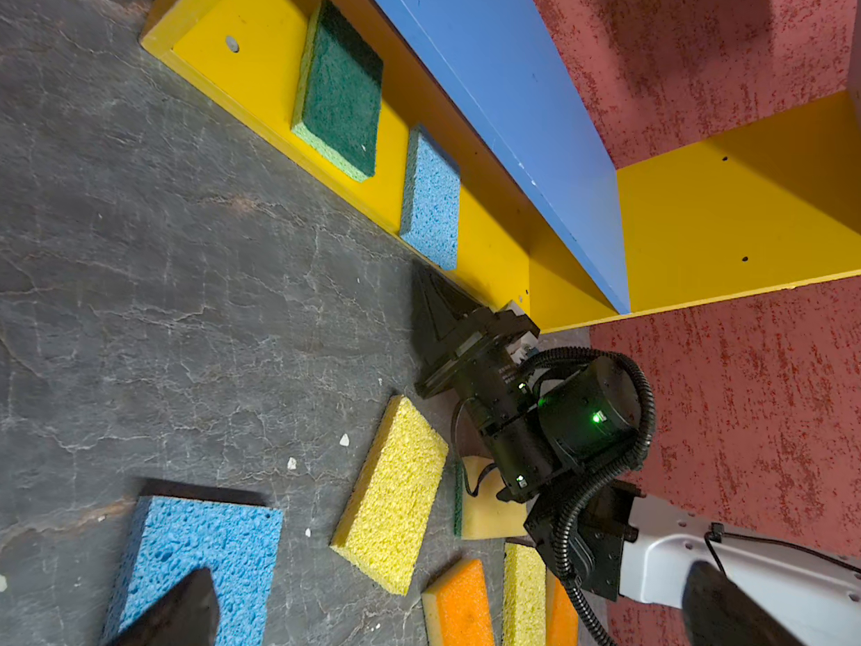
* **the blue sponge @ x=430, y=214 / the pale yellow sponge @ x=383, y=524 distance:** 0.26 meters
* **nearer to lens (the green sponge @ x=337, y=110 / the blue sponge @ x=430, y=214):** the green sponge
